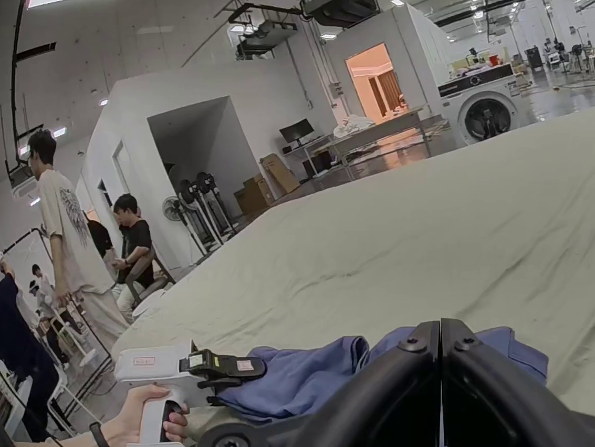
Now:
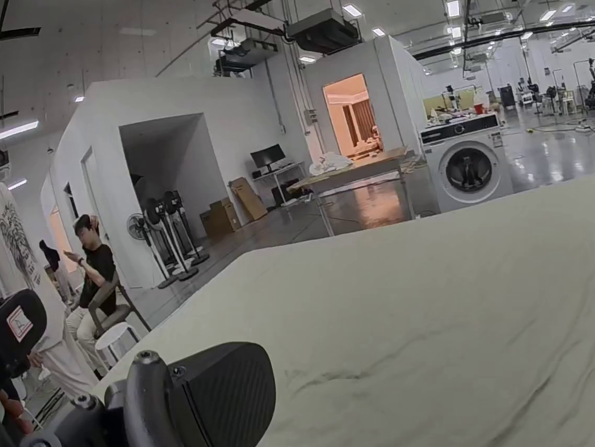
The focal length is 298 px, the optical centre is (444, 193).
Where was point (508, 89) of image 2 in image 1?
[534, 51]
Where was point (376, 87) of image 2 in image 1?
[399, 55]
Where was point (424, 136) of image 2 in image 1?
[441, 90]
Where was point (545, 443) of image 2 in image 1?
[508, 316]
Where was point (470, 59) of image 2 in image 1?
[493, 23]
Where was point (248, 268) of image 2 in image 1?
[273, 217]
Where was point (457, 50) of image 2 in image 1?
[479, 14]
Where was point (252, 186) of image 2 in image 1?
[284, 161]
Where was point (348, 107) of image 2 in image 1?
[374, 78]
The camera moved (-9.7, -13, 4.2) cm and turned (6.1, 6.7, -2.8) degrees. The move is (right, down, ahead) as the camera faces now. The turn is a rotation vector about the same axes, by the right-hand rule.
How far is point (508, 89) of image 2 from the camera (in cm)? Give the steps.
Match in image 1: (534, 51)
Lens distortion: too large to triangulate
Depth ≈ 785.1 cm
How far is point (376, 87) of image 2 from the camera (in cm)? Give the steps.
Match in image 1: (399, 55)
Lens distortion: too large to triangulate
Depth ≈ 673.9 cm
